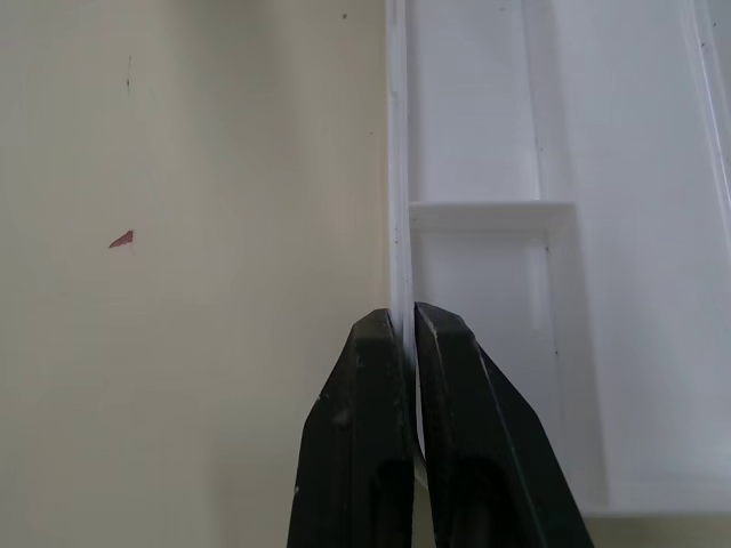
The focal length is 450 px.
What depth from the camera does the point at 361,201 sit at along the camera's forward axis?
0.11m

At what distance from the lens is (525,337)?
0.11 meters

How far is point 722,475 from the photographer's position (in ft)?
0.31

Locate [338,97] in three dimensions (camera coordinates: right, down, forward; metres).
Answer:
(-0.005, -0.046, 0.117)

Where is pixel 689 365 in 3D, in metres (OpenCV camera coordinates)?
(0.077, 0.021, 0.103)

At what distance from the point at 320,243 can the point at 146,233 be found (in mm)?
45

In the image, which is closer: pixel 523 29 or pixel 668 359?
pixel 668 359

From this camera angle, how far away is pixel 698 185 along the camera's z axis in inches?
4.43

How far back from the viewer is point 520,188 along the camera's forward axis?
115mm

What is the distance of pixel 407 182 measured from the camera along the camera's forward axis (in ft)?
0.36

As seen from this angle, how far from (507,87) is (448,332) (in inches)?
3.14

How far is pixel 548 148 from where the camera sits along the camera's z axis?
0.385ft

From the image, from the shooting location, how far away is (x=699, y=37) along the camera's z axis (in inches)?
4.74

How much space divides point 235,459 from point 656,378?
3.81 inches

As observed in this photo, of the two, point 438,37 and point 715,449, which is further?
point 438,37

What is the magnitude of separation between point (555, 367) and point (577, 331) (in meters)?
0.01

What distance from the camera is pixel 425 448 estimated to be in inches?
3.04

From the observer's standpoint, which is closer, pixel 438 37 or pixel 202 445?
pixel 202 445

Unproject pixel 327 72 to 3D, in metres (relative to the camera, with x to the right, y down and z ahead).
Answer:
(-0.008, -0.054, 0.119)

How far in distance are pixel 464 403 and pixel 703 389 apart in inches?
2.90

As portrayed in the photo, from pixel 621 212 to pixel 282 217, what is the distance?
0.279ft
